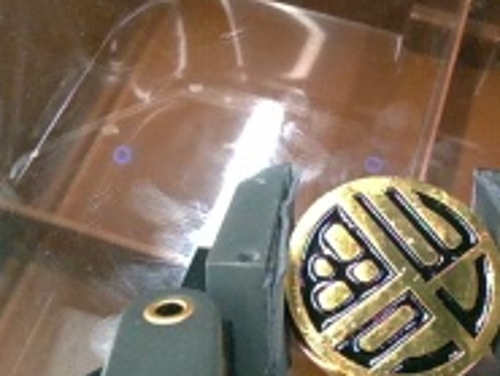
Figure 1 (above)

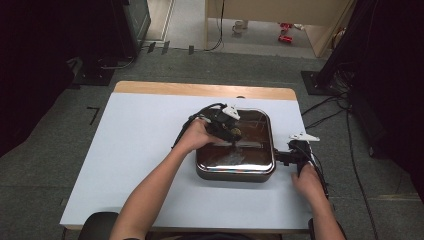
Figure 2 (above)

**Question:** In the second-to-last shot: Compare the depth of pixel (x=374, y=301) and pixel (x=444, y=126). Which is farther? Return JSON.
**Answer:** {"estimate": "pixel (x=444, y=126)"}

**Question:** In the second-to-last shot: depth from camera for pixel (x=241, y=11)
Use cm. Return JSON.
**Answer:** {"estimate_cm": 23.0}

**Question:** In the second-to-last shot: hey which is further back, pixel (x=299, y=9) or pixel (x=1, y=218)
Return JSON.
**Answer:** {"estimate": "pixel (x=299, y=9)"}

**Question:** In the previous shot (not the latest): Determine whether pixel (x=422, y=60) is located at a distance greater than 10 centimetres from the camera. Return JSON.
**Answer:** {"estimate": true}

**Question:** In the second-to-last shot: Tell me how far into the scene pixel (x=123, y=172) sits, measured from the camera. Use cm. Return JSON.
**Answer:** {"estimate_cm": 20.4}

